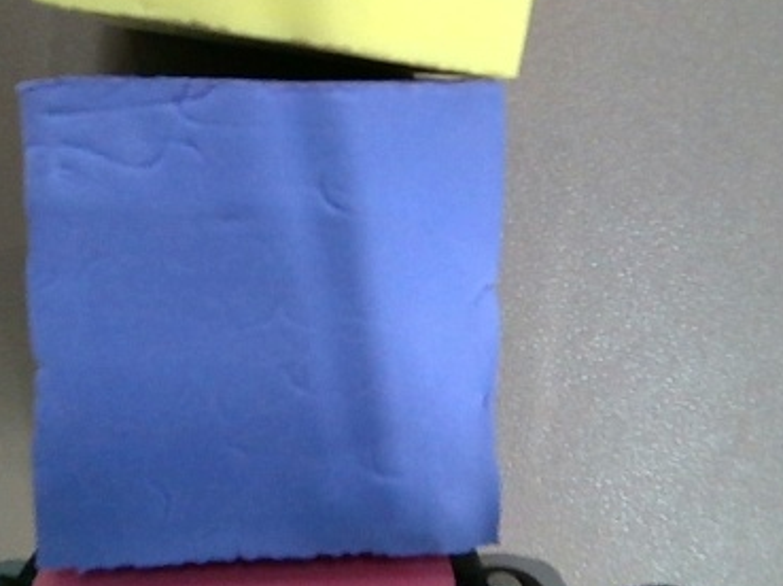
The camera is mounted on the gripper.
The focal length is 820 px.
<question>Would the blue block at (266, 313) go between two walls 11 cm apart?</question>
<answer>Yep</answer>
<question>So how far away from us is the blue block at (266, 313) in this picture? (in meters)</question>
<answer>Around 0.097 m</answer>
